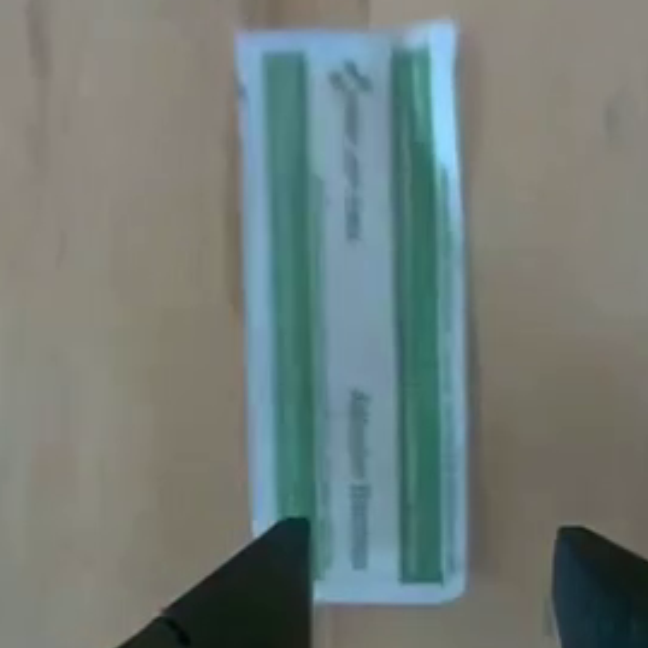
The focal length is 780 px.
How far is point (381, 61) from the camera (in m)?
0.123
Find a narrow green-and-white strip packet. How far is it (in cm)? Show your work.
Position in the image: (352, 307)
Opposite edges: (346, 32), (365, 603)
Span in the image = sqrt((365 - 346)^2 + (603 - 32)^2) = 571 px
Real span: about 9.2 cm
Depth = focal length * real span / span in the image = 780 * 9.2 / 571 = 12.6 cm
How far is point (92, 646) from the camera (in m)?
0.135
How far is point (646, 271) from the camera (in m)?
0.119
